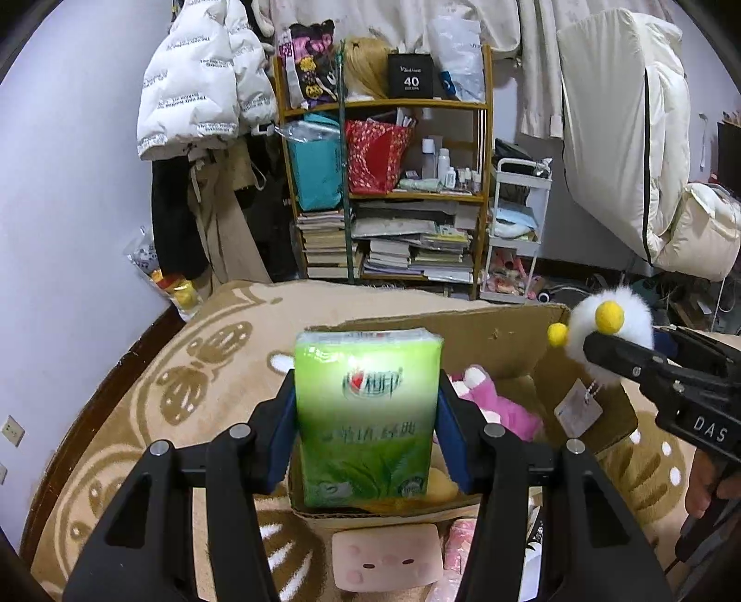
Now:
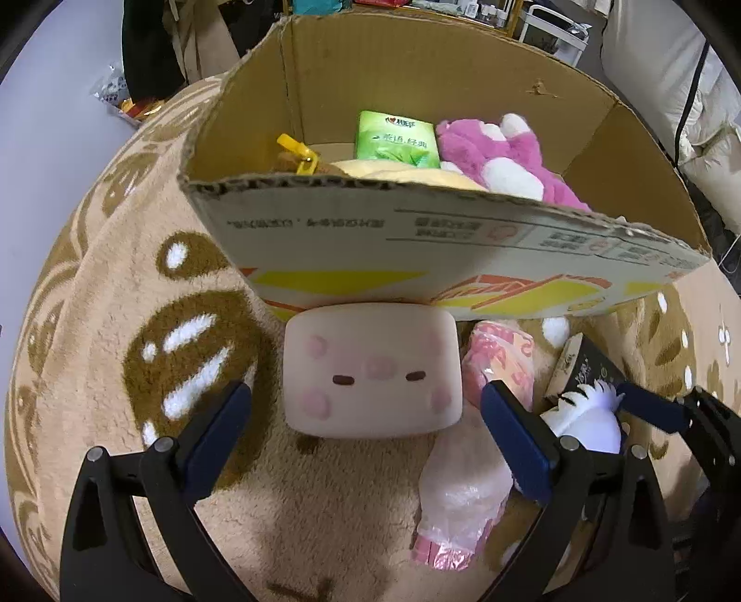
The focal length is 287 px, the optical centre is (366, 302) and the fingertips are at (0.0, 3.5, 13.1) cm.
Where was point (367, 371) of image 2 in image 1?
[382, 561]
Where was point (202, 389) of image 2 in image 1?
[273, 566]
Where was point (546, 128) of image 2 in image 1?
[507, 354]
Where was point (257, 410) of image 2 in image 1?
[312, 578]
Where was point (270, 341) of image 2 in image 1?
[320, 540]
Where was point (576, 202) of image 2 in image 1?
[525, 419]
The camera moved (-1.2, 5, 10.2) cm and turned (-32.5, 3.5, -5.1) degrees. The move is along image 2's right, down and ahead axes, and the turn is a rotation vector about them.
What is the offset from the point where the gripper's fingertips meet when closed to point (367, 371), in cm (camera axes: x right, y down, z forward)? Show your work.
Match in image 1: (382, 561)
Lens distortion: too large to triangulate
Depth by eye ≈ 9.8 cm
Right of the camera = (x − centre x) × depth ÷ focal length = (367 − 366) × 9.8 ÷ 287 = 0.0 cm
Down from the camera = (y − centre y) × depth ÷ focal length = (371 − 302) × 9.8 ÷ 287 = 2.4 cm
Offset = (right, down, depth) − fingertips = (0.0, 2.4, 9.8) − (0.0, 3.5, 13.1) = (0.0, -1.1, -3.3) cm
Is that point where the fingertips would close? no
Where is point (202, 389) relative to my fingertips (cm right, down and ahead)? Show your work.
Match in image 1: (273, 566)
Lens distortion: too large to triangulate
Depth by eye ≈ 13.6 cm
Right of the camera ≈ -9.2 cm
Down from the camera ≈ 4.9 cm
Offset = (right, down, depth) − fingertips = (-9.2, 4.9, 13.6) − (0.0, 3.5, 13.1) = (-9.2, 1.4, 0.5) cm
Is that point where the fingertips would close? no
